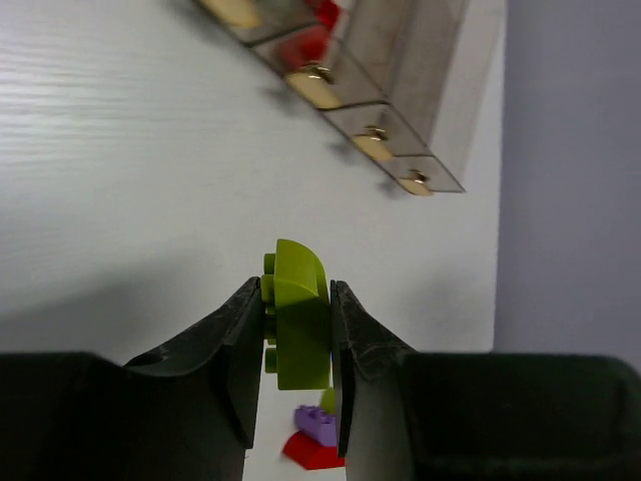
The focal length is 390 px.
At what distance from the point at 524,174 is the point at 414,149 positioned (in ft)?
1.415

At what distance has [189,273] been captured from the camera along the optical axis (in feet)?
0.837

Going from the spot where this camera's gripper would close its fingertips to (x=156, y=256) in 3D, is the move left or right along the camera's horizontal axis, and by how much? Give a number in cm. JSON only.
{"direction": "left", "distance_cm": 8.9}

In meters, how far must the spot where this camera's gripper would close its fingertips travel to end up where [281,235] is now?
0.163

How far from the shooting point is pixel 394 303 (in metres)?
0.444

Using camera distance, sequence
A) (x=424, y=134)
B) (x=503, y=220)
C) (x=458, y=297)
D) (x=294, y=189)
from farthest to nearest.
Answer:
(x=503, y=220), (x=458, y=297), (x=424, y=134), (x=294, y=189)

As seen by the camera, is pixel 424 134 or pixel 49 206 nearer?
pixel 49 206

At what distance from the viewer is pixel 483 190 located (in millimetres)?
599

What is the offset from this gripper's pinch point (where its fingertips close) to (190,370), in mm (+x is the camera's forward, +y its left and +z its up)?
(-87, 14, -3)

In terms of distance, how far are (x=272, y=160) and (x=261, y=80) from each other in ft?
0.185

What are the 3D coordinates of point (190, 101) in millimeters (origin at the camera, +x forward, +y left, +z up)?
(242, 76, 88)

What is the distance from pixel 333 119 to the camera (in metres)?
0.325

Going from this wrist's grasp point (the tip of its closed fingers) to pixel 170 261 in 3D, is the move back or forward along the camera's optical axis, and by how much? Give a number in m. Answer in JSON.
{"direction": "forward", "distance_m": 0.095}

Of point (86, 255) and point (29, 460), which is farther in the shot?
point (86, 255)

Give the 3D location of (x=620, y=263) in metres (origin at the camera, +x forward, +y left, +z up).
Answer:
(0.600, -0.475, -0.029)

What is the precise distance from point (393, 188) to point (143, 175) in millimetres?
264

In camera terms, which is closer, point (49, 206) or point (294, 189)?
point (49, 206)

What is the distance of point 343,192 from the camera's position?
14.09 inches

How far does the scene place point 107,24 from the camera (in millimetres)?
203

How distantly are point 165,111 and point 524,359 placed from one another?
241mm

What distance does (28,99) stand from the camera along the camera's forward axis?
0.600 feet

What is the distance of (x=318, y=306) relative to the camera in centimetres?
13.4

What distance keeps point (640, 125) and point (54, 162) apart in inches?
27.77

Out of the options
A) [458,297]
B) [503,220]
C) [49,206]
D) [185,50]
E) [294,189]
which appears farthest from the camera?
[503,220]

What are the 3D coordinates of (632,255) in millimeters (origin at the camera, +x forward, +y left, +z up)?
(587, -483, -16)

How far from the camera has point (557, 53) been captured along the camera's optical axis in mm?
600

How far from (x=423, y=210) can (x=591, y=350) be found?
437 millimetres
